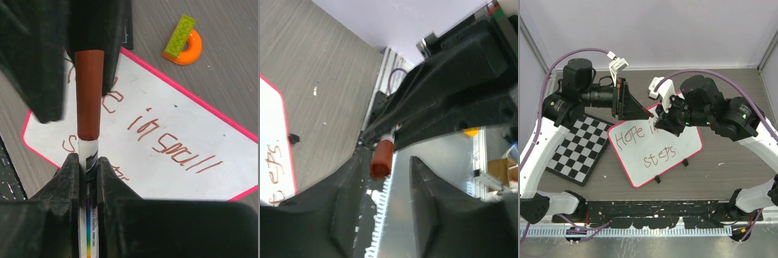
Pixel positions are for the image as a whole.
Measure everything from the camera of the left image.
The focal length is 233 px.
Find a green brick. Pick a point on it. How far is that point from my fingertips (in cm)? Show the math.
Where the fingertips would meet: at (90, 160), depth ≈ 14.9 cm
Green brick: at (180, 29), depth ≈ 51.0 cm
Forward = object depth - fingertip depth = 51.0 - 14.9 = 36.1 cm
Right of the fingertips ≈ 19.2 cm
Down from the fingertips ≈ -24.3 cm
Total distance = sqrt(forward^2 + right^2 + down^2) = sqrt(36.1^2 + 19.2^2 + (-24.3)^2) = 47.6 cm
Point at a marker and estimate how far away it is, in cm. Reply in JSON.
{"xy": [90, 96], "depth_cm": 10.0}
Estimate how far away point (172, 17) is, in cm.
54.3
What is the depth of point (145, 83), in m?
0.29
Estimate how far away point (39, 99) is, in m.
0.09
